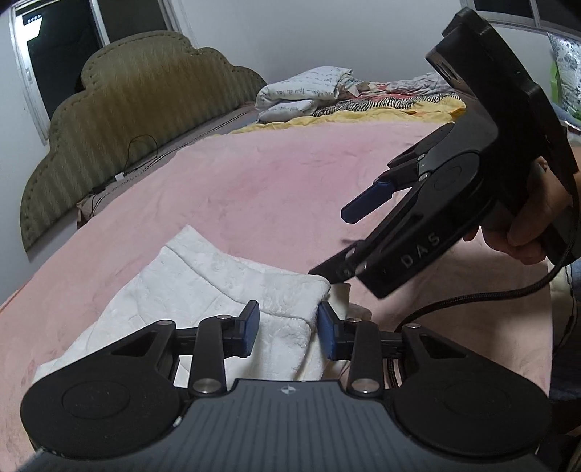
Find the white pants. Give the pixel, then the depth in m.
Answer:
(203, 290), 0.192 m

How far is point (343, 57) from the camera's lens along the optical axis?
62.51 inches

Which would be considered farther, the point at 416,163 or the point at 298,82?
the point at 298,82

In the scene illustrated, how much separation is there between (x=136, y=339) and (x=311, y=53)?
218.4 centimetres

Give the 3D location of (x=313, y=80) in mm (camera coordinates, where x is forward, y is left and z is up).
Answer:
(898, -97, 618)

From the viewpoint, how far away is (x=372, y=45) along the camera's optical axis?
142.4cm

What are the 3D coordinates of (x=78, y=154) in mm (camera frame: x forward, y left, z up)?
(1072, 1127, 471)

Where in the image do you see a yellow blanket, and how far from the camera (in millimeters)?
[362,113], 652 millimeters

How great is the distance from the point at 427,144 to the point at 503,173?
0.10 metres

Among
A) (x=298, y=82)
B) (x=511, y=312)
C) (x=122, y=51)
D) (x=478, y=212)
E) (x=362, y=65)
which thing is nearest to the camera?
(x=478, y=212)

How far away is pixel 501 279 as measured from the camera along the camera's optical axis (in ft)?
0.56

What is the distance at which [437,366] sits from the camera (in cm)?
6.2

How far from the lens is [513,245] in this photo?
0.12 m

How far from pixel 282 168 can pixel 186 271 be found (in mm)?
305

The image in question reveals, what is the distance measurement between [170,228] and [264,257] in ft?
0.67

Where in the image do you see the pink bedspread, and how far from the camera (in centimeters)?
[261,181], 44.0 centimeters

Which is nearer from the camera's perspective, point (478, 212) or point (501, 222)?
point (478, 212)

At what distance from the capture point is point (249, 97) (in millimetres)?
1866

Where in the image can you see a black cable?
(509,295)

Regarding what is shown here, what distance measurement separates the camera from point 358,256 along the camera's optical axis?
14.0 centimetres

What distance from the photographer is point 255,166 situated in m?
0.51
